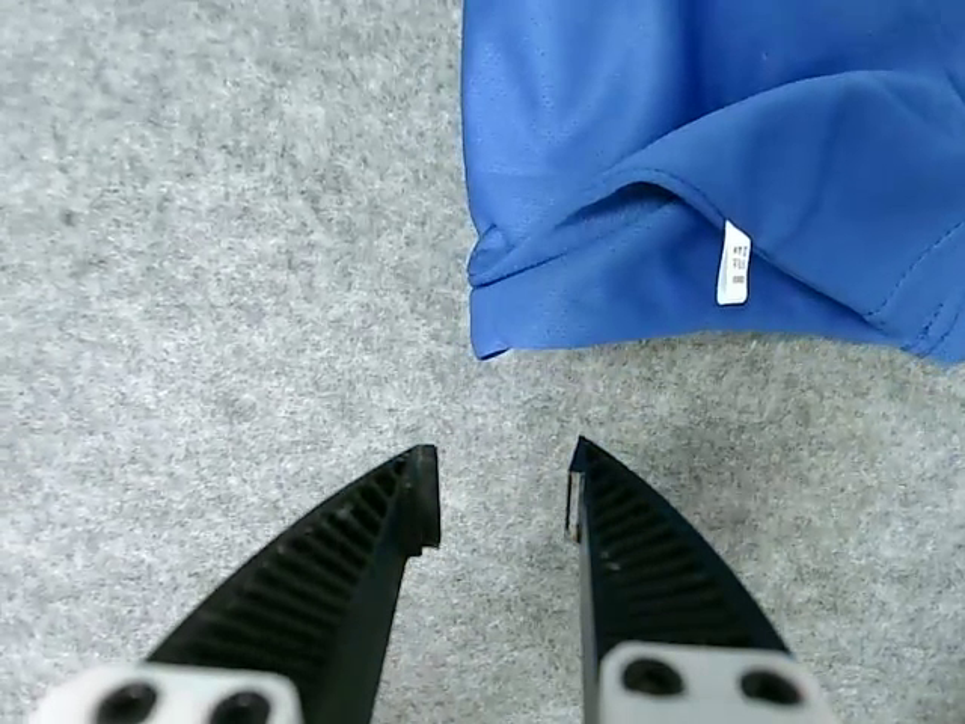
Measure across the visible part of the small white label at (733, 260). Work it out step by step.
Real size ≈ 2.2 cm
Edge pixels: (731, 304), (736, 228)
Size in the image = sqrt((736 - 731)^2 + (304 - 228)^2) = 76 px
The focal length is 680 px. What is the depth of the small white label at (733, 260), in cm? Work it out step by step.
Distance = focal length * real size / size in the image = 680 * 2.2 / 76 = 19.7 cm
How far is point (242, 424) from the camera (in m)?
0.222
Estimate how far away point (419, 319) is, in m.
0.210
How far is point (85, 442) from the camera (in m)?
0.223
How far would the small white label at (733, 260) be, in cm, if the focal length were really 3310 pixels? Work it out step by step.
Distance = focal length * real size / size in the image = 3310 * 2.2 / 76 = 95.8 cm
